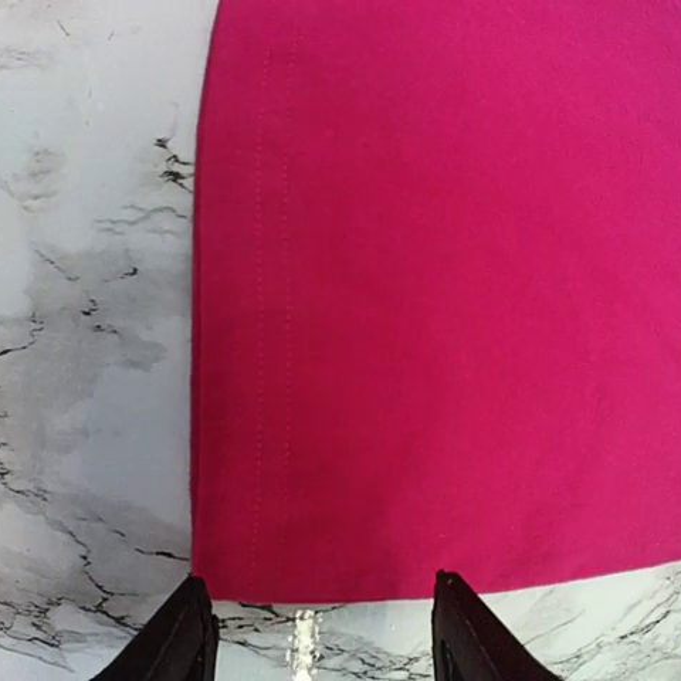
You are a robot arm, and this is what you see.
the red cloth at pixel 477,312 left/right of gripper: right
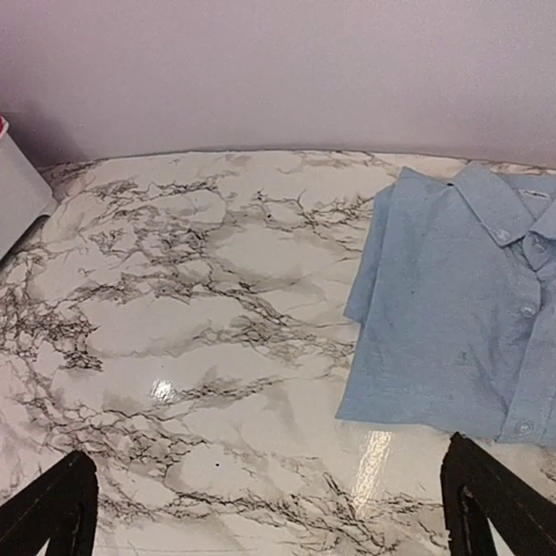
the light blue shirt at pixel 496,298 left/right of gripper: right
